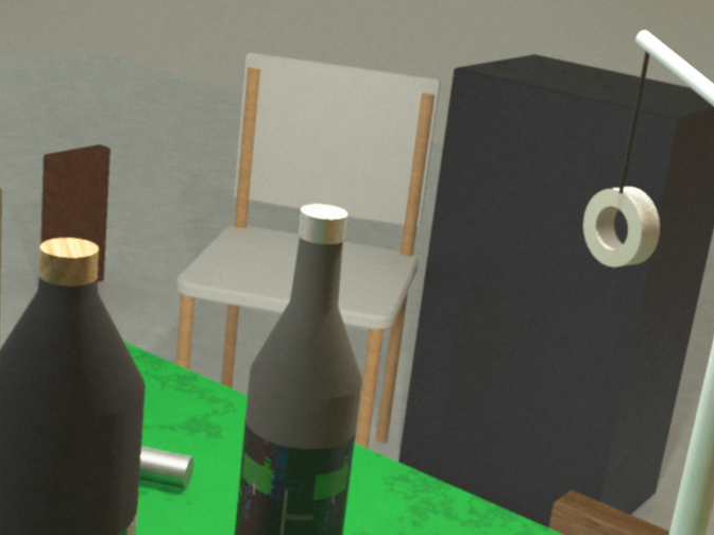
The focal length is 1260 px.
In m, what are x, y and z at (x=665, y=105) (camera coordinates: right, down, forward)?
(0.577, -0.303, 2.372)

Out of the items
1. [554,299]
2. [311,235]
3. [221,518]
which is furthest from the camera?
[554,299]

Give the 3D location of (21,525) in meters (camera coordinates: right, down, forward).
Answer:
(-0.178, 0.138, 0.665)

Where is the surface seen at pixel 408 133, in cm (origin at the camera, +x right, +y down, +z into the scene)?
(11.0, -28.6, 268.7)

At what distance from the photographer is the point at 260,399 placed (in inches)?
32.42

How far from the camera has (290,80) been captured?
8.849ft

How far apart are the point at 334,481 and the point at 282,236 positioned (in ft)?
6.46

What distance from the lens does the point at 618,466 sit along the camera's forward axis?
2564mm

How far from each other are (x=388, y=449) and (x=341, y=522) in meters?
2.04

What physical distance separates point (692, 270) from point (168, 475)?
5.814 feet

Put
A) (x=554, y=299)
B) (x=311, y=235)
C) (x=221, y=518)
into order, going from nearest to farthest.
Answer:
1. (x=311, y=235)
2. (x=221, y=518)
3. (x=554, y=299)

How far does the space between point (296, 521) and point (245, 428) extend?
71 millimetres

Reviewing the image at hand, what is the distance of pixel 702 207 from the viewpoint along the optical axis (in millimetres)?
2528

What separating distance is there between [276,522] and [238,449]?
0.29 metres

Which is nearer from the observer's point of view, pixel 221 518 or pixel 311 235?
pixel 311 235

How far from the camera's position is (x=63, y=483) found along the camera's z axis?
0.66 m

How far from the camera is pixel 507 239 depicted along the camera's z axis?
252.3cm

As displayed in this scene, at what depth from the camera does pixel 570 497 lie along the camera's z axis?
90.26 inches

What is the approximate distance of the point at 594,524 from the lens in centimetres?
223.3

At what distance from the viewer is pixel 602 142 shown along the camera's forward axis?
2.36 meters

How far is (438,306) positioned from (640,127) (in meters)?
0.59
